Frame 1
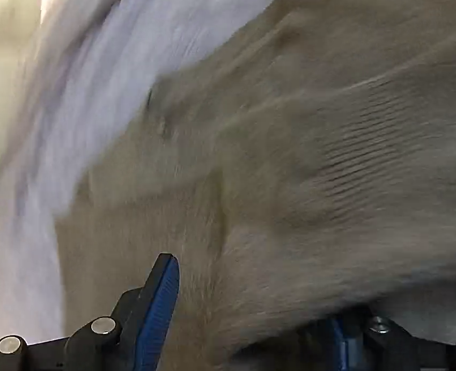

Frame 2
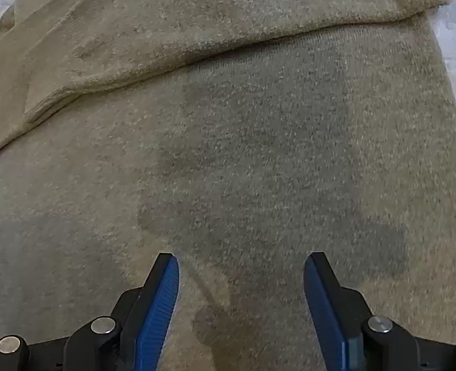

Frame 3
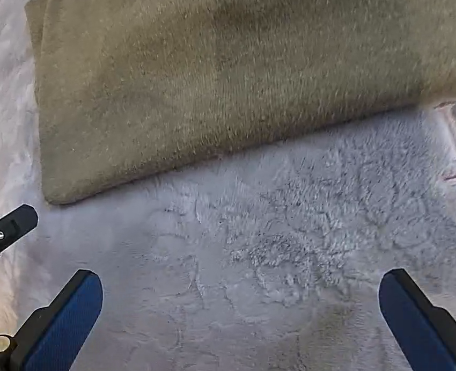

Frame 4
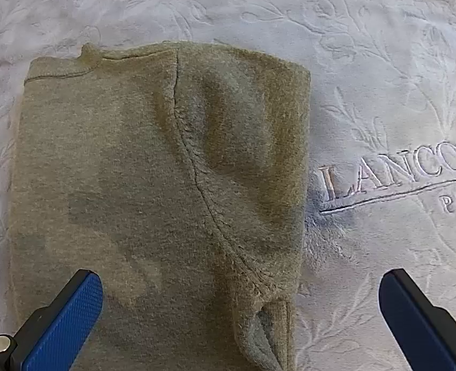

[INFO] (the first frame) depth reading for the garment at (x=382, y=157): 3.9 inches
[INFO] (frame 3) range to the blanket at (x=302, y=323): 5.3 inches
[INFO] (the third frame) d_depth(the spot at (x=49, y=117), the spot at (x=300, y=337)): 4.6 inches
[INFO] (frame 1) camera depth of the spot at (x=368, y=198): 3.8 inches
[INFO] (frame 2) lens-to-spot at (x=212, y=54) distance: 7.8 inches
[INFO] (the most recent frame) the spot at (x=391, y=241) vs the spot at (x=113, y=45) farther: The spot at (x=113, y=45)
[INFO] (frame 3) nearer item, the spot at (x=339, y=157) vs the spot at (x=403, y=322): The spot at (x=403, y=322)
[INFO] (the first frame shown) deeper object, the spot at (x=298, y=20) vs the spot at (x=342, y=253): The spot at (x=298, y=20)
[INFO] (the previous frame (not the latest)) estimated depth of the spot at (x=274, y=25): 6.1 inches
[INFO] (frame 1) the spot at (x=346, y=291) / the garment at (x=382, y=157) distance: 1.8 inches
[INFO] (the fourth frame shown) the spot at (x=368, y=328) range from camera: 7.5 inches
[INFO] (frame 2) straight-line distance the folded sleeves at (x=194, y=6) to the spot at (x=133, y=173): 4.8 inches
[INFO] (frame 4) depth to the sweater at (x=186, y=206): 8.0 inches
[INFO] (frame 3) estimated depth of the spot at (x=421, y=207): 4.5 inches
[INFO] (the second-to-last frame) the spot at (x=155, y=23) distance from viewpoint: 7.4 inches
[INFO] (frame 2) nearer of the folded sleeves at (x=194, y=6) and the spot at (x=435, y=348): The spot at (x=435, y=348)
